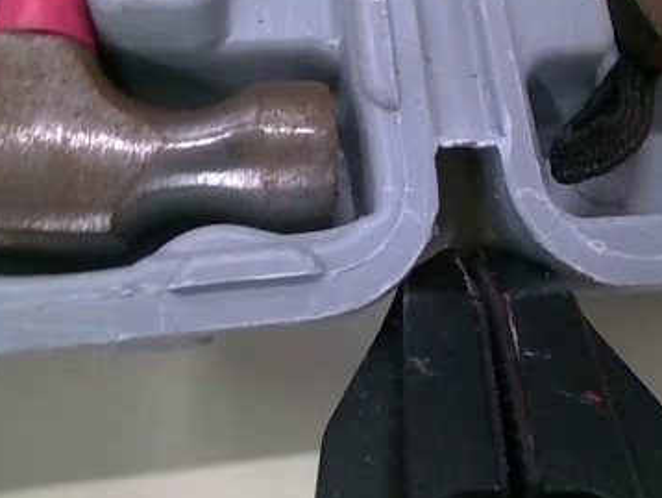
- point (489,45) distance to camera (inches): 3.5
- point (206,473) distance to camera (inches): 3.6
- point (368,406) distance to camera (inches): 2.7
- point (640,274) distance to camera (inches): 3.3
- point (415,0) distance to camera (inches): 3.6
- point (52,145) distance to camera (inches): 3.3
